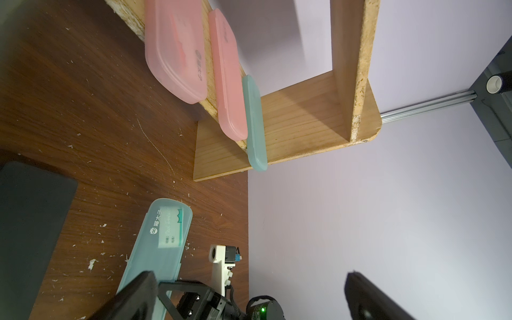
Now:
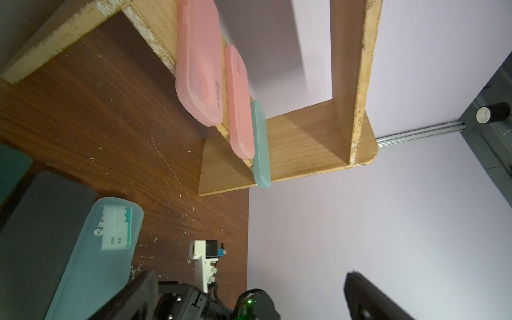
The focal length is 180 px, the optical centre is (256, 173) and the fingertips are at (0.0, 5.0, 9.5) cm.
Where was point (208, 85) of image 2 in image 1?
[186, 54]
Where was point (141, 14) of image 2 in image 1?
out of view
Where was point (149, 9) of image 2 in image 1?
out of view
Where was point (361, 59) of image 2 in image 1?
[365, 12]
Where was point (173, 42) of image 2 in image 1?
[139, 1]
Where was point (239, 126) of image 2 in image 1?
[228, 103]
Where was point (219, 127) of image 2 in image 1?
[205, 105]
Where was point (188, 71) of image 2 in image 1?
[159, 36]
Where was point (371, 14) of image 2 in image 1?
out of view
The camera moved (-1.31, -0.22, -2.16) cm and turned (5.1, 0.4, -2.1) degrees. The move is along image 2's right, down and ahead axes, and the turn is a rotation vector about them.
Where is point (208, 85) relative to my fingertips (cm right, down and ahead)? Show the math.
In image 1: (186, 54)
Lens distortion: small
With the camera's turn undone = (186, 54) rotated by (-5.1, -0.4, 2.1) degrees = (192, 73)
Disparity in x = 192 - 208 = -16 px
Pixels from centre = 192 - 256 = -64 px
Depth = (focal length * move right - pixels from centre * move ahead) / disparity = (180 * (-1.31) - (-64) * (-2.16)) / (-16) = (-235.8 - 138.24) / (-16) = -374.04 / (-16) = 23.4 cm
Right of the camera: about -6.3 cm
Down from the camera: about -10.8 cm
From the fingertips = (right, down, depth) - fingertips = (-6.3, -10.8, 23.4) - (0.0, 5.0, 9.5) = (-6.3, -15.8, 13.9) cm
Would closing now pinch that exact spot? no
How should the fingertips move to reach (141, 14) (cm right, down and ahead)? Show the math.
In image 1: out of view, so can't triangulate
Depth by eye: about 17.4 cm
Right of the camera: about -11.1 cm
Down from the camera: about -14.5 cm
From the fingertips = (right, down, depth) - fingertips = (-11.1, -14.5, 17.4) - (0.0, 5.0, 9.5) = (-11.1, -19.5, 7.9) cm
Would closing now pinch that exact spot? no
